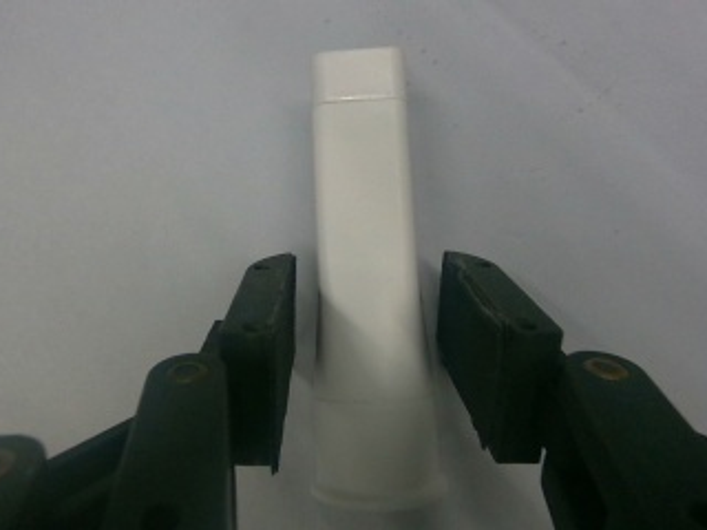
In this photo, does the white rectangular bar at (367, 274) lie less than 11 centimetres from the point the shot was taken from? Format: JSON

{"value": true}

